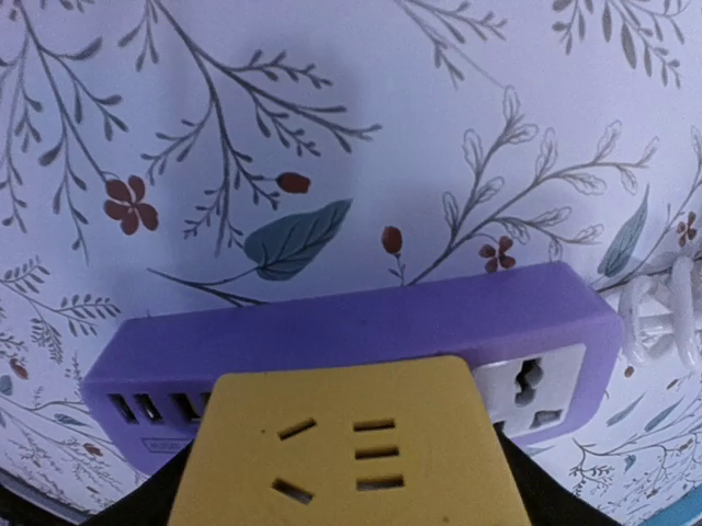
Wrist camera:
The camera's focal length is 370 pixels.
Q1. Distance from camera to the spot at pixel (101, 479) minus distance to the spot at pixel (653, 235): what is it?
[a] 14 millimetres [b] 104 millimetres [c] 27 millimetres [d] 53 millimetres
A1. d

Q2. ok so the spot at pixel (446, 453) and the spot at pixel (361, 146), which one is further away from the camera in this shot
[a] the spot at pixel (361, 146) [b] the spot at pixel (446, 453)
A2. a

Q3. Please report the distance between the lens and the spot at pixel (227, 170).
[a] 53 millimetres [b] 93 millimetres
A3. b

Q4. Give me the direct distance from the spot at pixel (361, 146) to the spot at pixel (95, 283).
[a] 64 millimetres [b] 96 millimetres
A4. b

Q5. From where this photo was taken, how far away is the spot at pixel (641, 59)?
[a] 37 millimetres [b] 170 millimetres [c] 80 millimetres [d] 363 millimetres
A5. c

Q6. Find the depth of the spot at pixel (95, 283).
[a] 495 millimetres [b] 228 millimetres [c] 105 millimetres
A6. c

